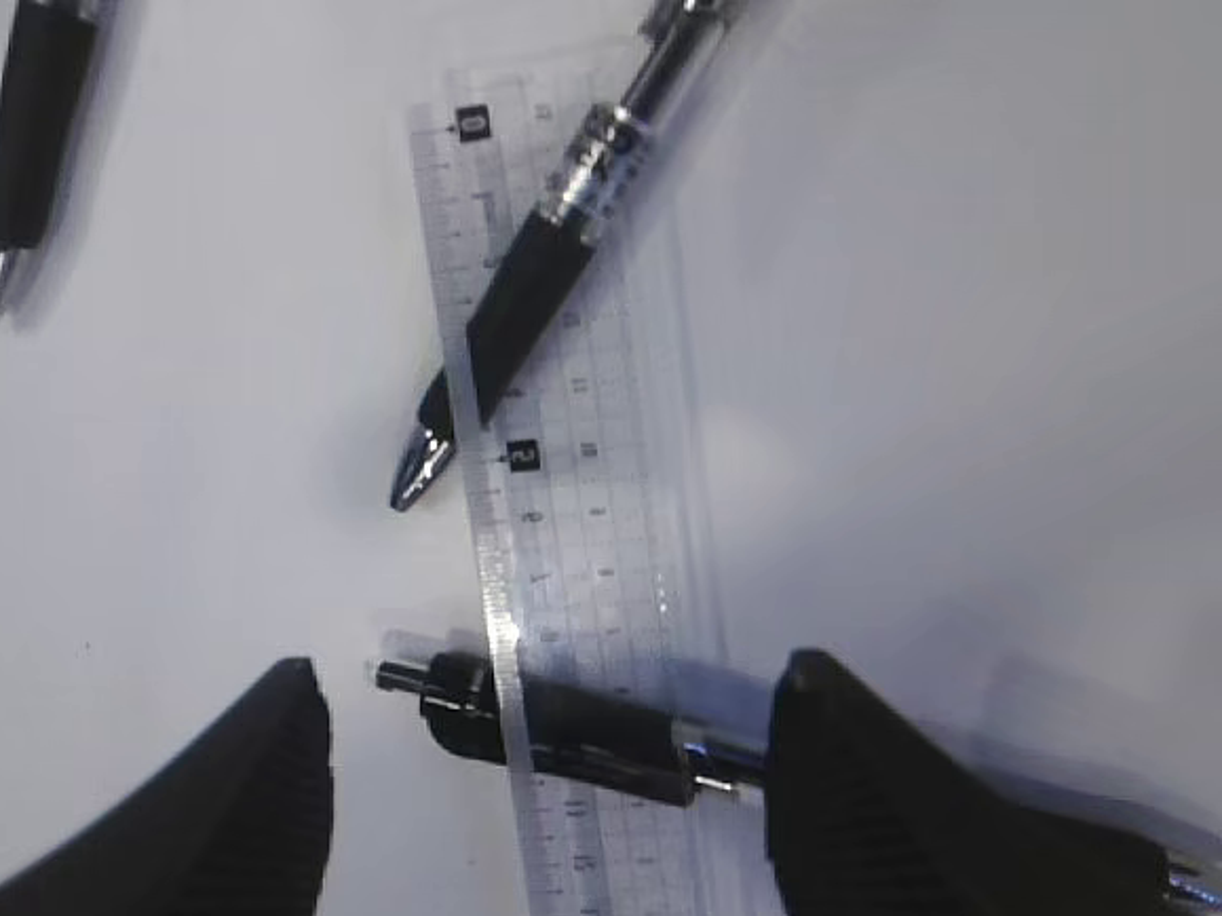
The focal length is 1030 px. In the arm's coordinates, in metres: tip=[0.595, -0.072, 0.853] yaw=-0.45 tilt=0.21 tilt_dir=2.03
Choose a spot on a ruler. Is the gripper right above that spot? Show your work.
Ruler: at (577, 507)
Where the gripper would land: (588, 526)
Gap right in the image: about -0.002 m
Gap up in the image: about 0.004 m
Image right, in the arm's axes = (cos(yaw), sin(yaw)) = (cos(-0.45), sin(-0.45)) = (0.900, -0.435)
Image up, in the arm's axes = (-sin(yaw), cos(yaw)) = (0.435, 0.900)
Move = gap right * image right + gap up * image up = -0.002 * (0.900, -0.435) + 0.004 * (0.435, 0.900) = (0.000, 0.004) m
Target = tip + move = (0.595, -0.072) + (0.000, 0.004) = (0.595, -0.068) m
Distance to move = sqrt(0.000^2 + 0.004^2) = 0.004 m
Lined up (within 0.02 m)? 0.004 < 0.02, so yes
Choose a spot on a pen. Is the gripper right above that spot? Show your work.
Pen: at (51, 41)
Where the gripper would land: (588, 526)
Gap right in the image: about -0.088 m
Gap up in the image: about 0.076 m
Image right, in the arm's axes = (cos(yaw), sin(yaw)) = (cos(-0.45), sin(-0.45)) = (0.900, -0.435)
Image up, in the arm's axes = (-sin(yaw), cos(yaw)) = (0.435, 0.900)
Move = gap right * image right + gap up * image up = -0.088 * (0.900, -0.435) + 0.076 * (0.435, 0.900) = (-0.046, 0.107) m
Target = tip + move = (0.595, -0.072) + (-0.046, 0.107) = (0.549, 0.035) m
Distance to move = sqrt((-0.046)^2 + 0.107^2) = 0.116 m
Lined up (within 0.02 m)? 0.116 >= 0.02, so no
